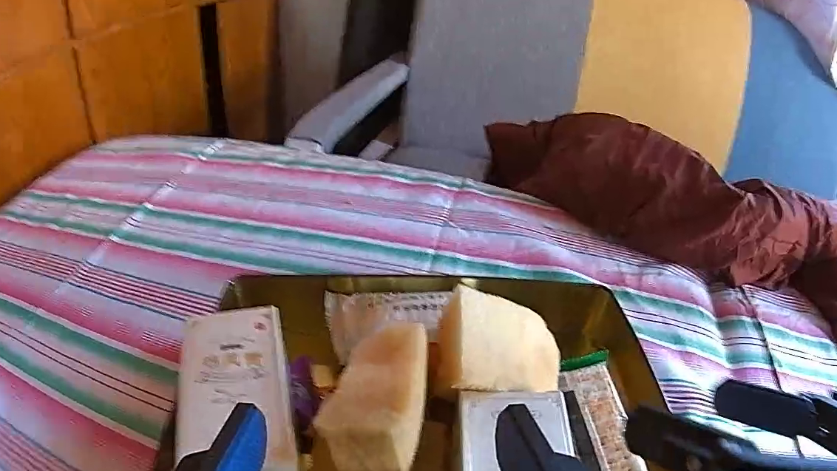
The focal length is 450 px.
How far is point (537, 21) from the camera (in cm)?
79.4
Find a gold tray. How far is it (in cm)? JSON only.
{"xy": [588, 315], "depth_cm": 31.2}
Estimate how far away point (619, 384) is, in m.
0.268
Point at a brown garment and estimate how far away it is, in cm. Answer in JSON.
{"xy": [617, 174], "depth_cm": 41.6}
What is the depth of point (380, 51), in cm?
99.9
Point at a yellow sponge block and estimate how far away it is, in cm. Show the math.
Location: (367, 425)
Edges: (325, 400), (424, 404)
Size in the image = √((424 − 325)² + (404 − 400)²) = 99 px
Physical size ≈ 4.1 cm
Depth = focal length × physical size ÷ size in the image = 450 × 4.1 ÷ 99 = 18.6 cm
